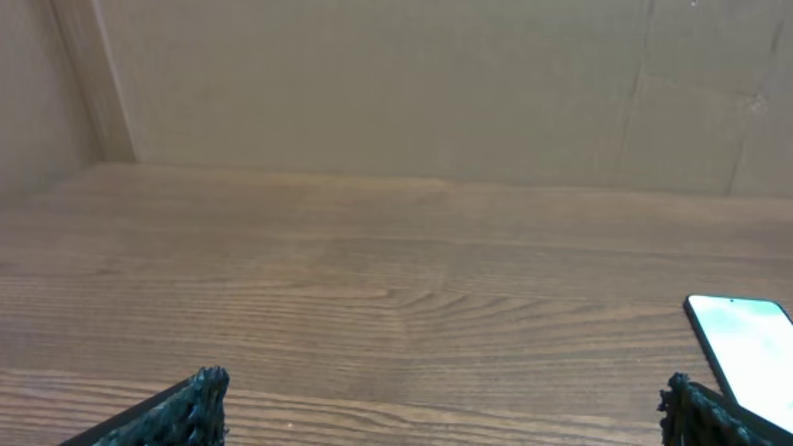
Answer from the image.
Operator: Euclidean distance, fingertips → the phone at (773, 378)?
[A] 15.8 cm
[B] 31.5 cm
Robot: B
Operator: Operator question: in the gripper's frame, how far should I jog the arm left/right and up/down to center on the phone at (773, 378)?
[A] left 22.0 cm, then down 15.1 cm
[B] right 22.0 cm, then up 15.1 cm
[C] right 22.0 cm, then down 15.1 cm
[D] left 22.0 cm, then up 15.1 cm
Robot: C
